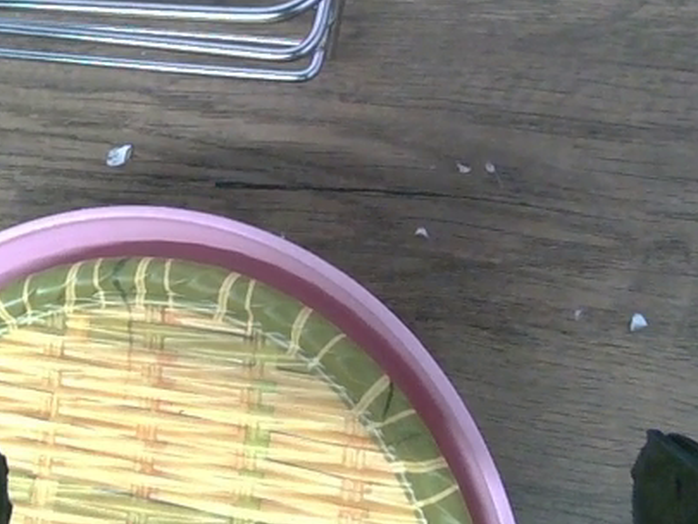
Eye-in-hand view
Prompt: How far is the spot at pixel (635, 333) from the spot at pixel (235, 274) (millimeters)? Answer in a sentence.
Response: The Euclidean distance from the spot at pixel (635, 333) to the spot at pixel (235, 274) measures 122 millimeters.

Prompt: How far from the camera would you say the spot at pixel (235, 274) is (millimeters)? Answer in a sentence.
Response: The spot at pixel (235, 274) is at a depth of 169 millimeters.

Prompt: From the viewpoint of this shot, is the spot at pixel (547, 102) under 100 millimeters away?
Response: No

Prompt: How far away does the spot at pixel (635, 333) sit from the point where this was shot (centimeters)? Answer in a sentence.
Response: The spot at pixel (635, 333) appears at a camera distance of 20.8 centimeters.

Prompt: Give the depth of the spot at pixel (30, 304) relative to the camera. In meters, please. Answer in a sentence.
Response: The distance from the camera to the spot at pixel (30, 304) is 0.174 meters.

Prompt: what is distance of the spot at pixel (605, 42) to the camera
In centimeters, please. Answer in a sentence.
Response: From the viewpoint of this photo, the spot at pixel (605, 42) is 22.3 centimeters away.

